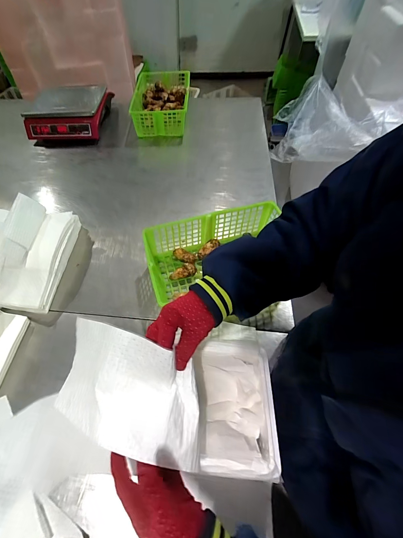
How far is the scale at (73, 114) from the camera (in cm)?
105.2
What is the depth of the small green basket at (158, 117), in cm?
106.0
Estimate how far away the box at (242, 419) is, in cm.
41.7
